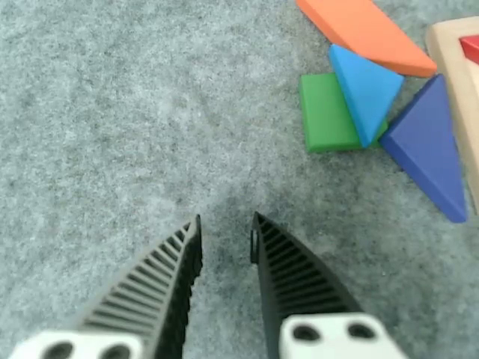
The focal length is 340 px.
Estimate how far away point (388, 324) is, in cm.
13.3
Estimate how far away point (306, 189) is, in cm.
14.6
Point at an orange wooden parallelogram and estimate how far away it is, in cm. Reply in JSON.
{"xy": [367, 34], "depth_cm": 14.7}
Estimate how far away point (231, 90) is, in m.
0.159
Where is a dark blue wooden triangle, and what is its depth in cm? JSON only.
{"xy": [426, 143], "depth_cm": 14.1}
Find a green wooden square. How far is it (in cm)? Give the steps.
Location: (325, 112)
Edge pixels: (325, 73), (334, 150)
Size in the image = sqrt((334 - 325)^2 + (150 - 73)^2) = 78 px
Actual size ≈ 3.4 cm
Depth = focal length * actual size / size in the image = 340 * 3.4 / 78 = 14.8 cm
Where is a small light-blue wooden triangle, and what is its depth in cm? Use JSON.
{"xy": [367, 90], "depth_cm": 13.7}
